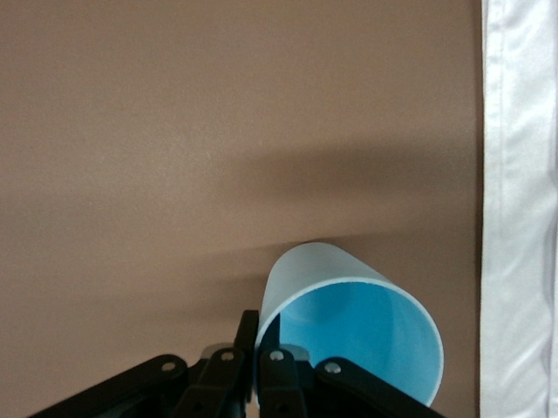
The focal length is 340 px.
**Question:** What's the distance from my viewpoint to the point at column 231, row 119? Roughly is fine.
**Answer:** It's roughly 0.20 m from the lens.

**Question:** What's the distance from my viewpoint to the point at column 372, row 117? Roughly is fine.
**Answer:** It's roughly 0.20 m from the lens.

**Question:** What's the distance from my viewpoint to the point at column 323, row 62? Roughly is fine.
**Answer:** It's roughly 0.20 m from the lens.

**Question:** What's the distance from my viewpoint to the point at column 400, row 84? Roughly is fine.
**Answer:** It's roughly 0.20 m from the lens.

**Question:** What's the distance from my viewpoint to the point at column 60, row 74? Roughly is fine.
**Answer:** It's roughly 0.20 m from the lens.

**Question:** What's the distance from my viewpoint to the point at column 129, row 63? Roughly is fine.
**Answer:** It's roughly 0.20 m from the lens.

